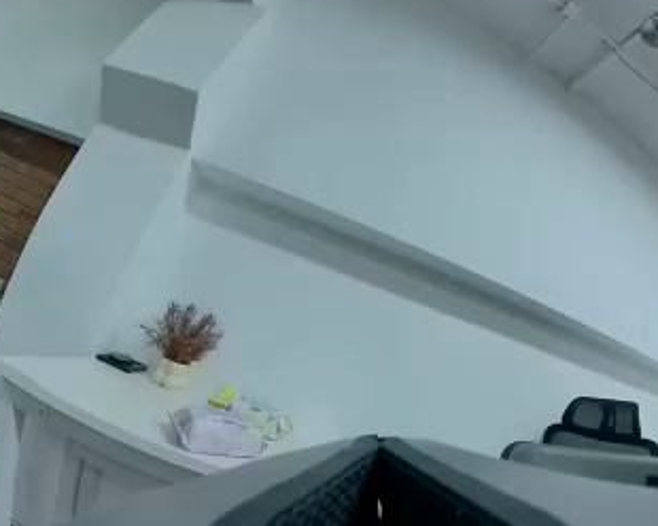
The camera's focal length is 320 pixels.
What's the straight distance from the spot at pixel (508, 306) over to the pack located at (209, 429)? -> About 127.5 centimetres.
What's the depth to the pack located at (209, 429)? -> About 52.5 centimetres.
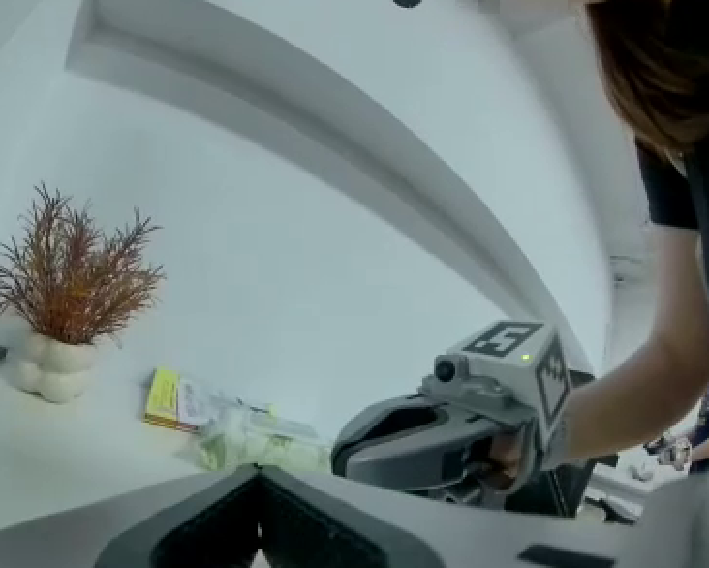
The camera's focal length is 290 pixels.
What's the straight distance from the spot at pixel (390, 138) over to the dried plant located at (66, 276)? -> About 75.2 centimetres.
What's the depth to the dried plant located at (66, 276)? -> About 22.4 centimetres.
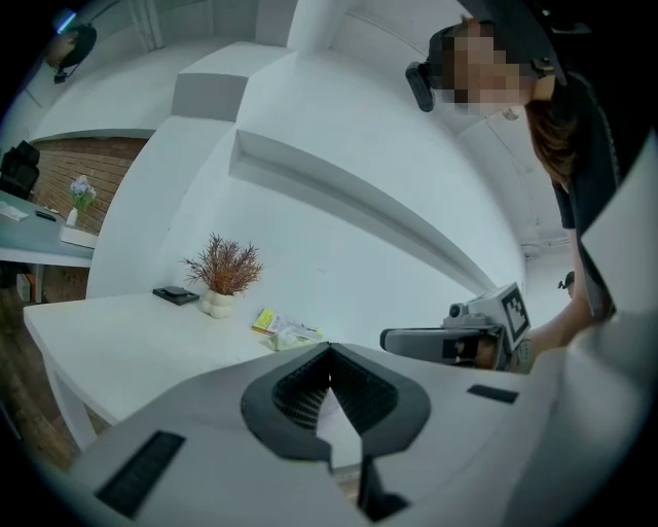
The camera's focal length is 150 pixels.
What's the straight distance from the wet wipes pack located at (292, 335) over to the spot at pixel (437, 331)? -> About 35.4 centimetres.
What's the depth to the wet wipes pack located at (292, 335)? -> About 38.8 centimetres.
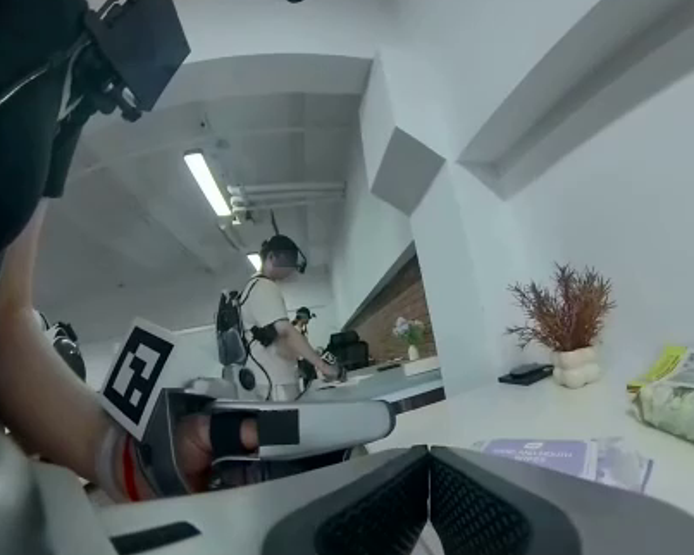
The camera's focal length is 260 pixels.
What's the straight distance from the spot at pixel (312, 106) over to the low purple pack located at (553, 455)? -> About 298.0 centimetres.
What's the depth to the low purple pack located at (553, 455)? -> About 12.0 centimetres.
